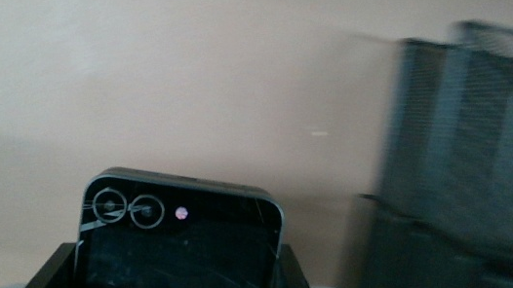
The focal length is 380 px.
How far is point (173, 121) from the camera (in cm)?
30.5
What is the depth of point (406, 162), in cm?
27.5
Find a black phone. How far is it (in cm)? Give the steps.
Location: (177, 251)
Edges: (76, 258), (272, 282)
Apparent span = sqrt((272 - 76)^2 + (282 - 258)^2) = 197 px
Real span: about 7.2 cm
Distance = focal length * real span / apparent span = 380 * 7.2 / 197 = 13.9 cm
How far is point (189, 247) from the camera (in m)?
0.136
